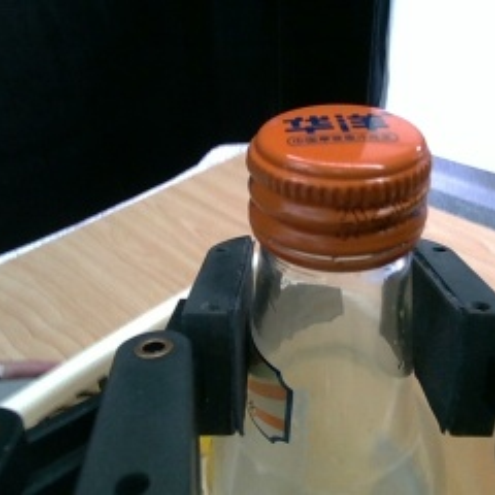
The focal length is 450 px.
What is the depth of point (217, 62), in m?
1.417
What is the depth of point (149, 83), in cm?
130.2
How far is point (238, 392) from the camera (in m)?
0.079
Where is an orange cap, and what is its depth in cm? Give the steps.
Pixel: (339, 157)
Edges: (250, 187), (427, 187)
Apparent span = 427 - 250 = 177 px
True span ≈ 3.0 cm
Depth = focal length * true span / apparent span = 450 * 3.0 / 177 = 7.6 cm
